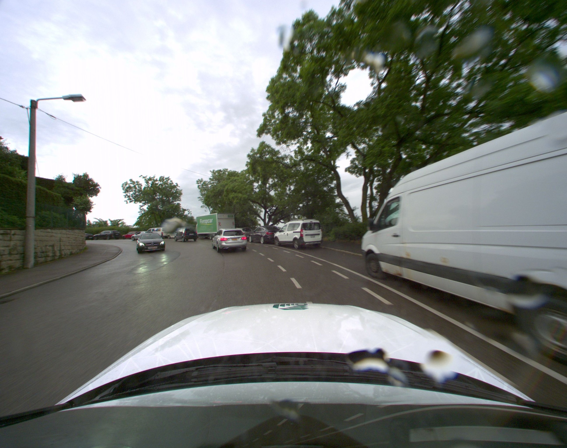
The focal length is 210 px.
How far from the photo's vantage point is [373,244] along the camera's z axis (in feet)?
18.7

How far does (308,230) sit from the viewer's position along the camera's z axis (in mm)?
12868

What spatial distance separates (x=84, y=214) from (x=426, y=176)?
863 inches

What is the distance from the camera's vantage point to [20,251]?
945 cm

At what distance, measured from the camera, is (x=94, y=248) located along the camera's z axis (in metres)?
21.7

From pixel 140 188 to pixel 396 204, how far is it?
5185 cm

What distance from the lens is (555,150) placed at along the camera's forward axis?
222 cm

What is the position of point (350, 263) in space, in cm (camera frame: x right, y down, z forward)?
(237, 153, 796)

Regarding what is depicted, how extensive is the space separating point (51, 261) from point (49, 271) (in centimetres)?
328

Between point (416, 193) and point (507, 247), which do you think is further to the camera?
point (416, 193)

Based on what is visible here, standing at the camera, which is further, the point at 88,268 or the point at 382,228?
the point at 88,268

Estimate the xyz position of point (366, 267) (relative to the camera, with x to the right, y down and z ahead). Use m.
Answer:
(2.24, 1.26, 6.03)

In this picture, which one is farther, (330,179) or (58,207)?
(330,179)

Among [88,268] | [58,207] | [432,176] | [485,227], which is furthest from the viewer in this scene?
[58,207]

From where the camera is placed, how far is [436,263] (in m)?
3.67

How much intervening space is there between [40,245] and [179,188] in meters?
32.7

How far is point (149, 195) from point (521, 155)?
5149 cm

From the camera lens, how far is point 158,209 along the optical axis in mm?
42262

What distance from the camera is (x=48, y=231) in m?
11.5

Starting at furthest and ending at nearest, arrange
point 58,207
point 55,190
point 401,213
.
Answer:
1. point 55,190
2. point 58,207
3. point 401,213

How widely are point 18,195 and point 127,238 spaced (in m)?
34.7

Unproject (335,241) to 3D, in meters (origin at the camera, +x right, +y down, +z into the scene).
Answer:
(3.53, 1.36, 15.74)

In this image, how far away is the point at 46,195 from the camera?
12.6 m
